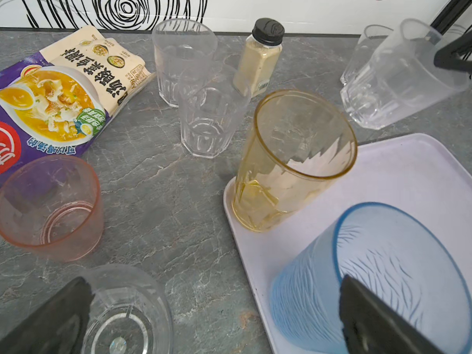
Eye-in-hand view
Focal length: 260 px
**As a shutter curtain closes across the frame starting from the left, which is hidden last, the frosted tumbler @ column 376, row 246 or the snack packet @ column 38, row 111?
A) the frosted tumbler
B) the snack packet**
A

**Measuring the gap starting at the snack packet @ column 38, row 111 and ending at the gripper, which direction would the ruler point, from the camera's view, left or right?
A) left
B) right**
B

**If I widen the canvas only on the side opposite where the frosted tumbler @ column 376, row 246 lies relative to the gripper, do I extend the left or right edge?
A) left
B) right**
A

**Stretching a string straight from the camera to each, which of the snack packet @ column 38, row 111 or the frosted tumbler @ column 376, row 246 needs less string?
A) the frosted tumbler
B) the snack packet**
A

